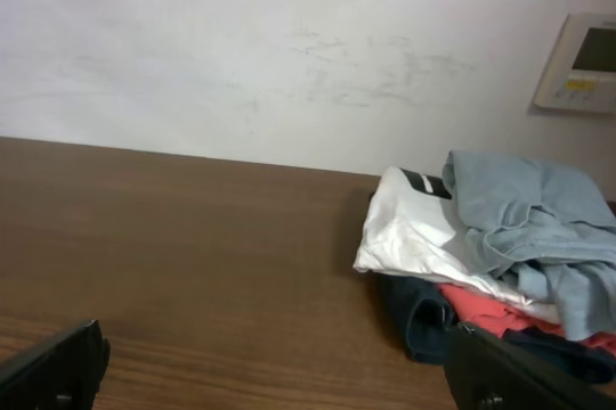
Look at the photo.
whats the distance gripper tips -> the grey-teal shirt at (535, 228)
1: 543 mm
2: 288 mm
Answer: 2: 288 mm
What's the range from the camera to the white shirt at (415, 239)?
1: 1427 mm
2: 330 mm
3: 686 mm
Answer: 2: 330 mm
left or right to line up w/ the white shirt at (415, 239)?
1: left
2: right
Answer: 2: right
